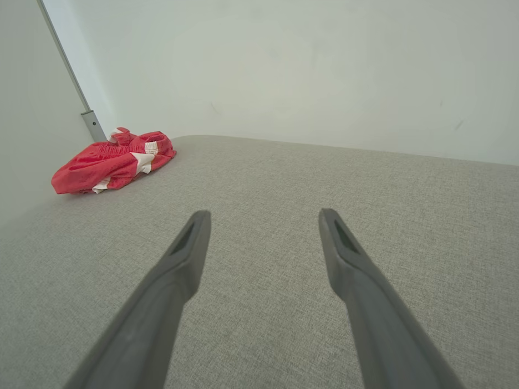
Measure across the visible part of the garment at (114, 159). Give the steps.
True size ≈ 18.9 cm
Endpoints: (55, 191), (164, 134)
Apparent size = sqrt((164 - 55)^2 + (191 - 134)^2) = 123 px
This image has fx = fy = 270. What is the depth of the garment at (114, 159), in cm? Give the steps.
Distance from the camera = focal length * true size / apparent size = 270 * 18.9 / 123 = 41.5 cm
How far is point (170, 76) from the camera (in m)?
0.773
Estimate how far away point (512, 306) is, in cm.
16.2
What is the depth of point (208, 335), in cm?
18.7
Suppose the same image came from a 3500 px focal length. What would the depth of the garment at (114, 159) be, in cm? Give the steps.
Distance from the camera = focal length * true size / apparent size = 3500 * 18.9 / 123 = 537.8 cm
